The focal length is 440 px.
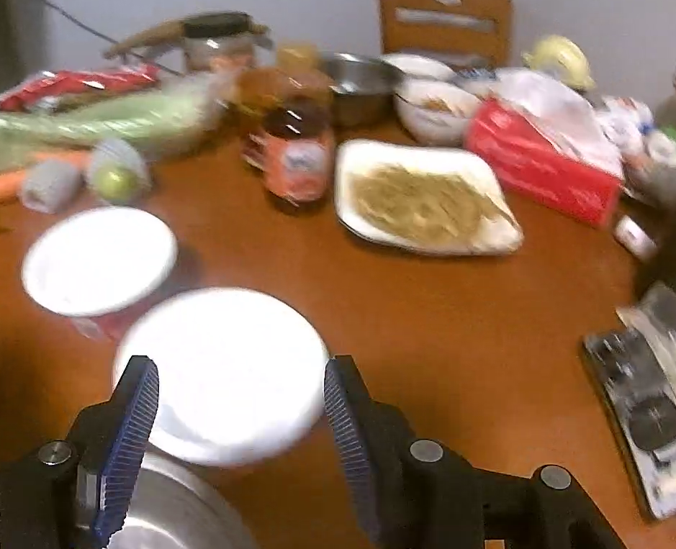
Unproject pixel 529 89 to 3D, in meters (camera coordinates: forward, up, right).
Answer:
(0.421, 0.192, 0.217)

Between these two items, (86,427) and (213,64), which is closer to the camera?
(86,427)

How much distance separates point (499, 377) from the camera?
29.7 centimetres

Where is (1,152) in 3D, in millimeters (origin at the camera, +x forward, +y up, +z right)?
(388, 140, -381)

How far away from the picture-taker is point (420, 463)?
0.08 metres

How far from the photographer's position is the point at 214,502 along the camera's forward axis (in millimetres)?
182

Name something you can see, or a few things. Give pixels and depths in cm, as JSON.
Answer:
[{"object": "red box", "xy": [543, 162], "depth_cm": 42.3}]

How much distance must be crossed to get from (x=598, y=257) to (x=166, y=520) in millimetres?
436

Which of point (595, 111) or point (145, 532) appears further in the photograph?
point (595, 111)

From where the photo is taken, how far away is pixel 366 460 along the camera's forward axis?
81mm

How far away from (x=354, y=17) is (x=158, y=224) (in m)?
1.26

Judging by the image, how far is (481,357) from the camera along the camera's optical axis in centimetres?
30.9

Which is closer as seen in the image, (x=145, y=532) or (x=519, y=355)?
(x=145, y=532)

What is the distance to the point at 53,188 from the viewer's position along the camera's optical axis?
366 millimetres

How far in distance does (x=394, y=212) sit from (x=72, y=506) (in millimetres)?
362

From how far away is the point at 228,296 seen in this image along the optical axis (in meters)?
0.26

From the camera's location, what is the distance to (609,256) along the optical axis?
1.335 feet

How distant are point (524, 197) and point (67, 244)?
45.4 cm
